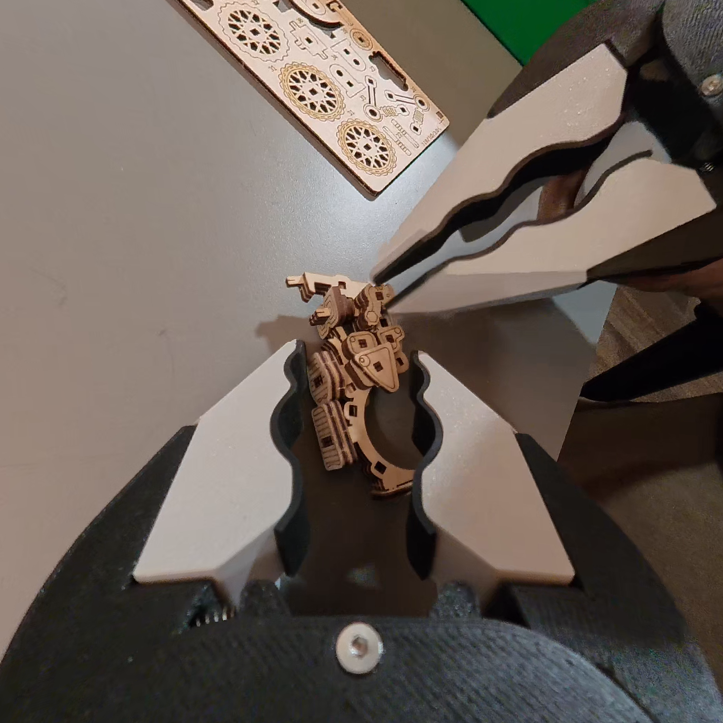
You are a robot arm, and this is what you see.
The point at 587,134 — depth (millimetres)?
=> 126
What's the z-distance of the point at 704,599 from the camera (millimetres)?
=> 161
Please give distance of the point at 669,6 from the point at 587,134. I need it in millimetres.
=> 41
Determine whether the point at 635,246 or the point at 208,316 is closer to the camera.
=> point at 635,246
